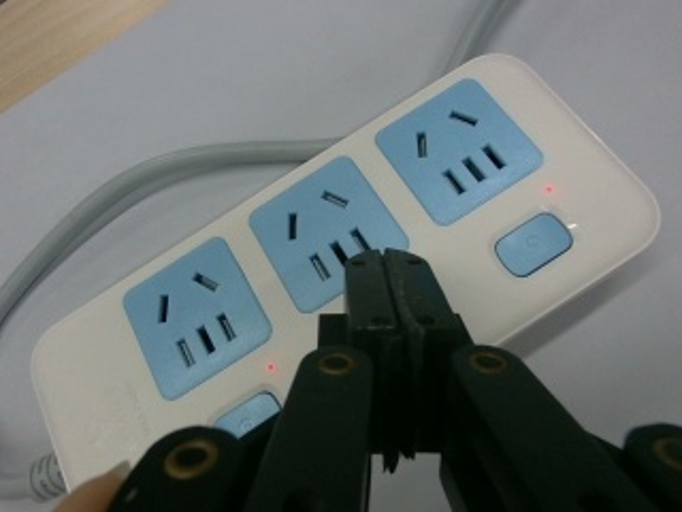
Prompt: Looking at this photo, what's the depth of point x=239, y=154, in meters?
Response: roughly 0.166 meters

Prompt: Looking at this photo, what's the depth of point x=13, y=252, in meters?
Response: roughly 0.180 meters

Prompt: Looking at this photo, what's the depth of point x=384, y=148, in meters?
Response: roughly 0.130 meters

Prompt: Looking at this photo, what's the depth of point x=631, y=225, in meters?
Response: roughly 0.113 meters

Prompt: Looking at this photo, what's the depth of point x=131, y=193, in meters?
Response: roughly 0.175 meters

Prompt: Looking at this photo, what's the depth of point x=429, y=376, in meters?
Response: roughly 0.075 meters

